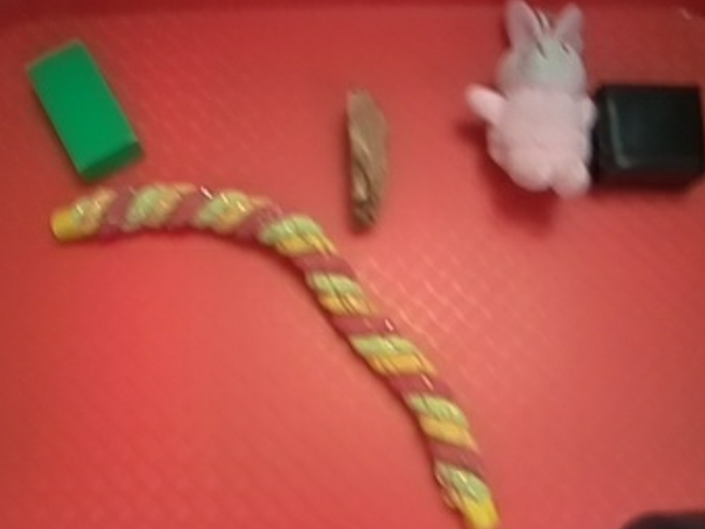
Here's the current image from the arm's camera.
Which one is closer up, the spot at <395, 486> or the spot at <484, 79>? the spot at <395, 486>
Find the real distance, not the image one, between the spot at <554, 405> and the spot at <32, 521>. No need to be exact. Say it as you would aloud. two hundred fifteen millimetres
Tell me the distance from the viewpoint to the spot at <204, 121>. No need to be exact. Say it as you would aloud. three hundred fourteen millimetres
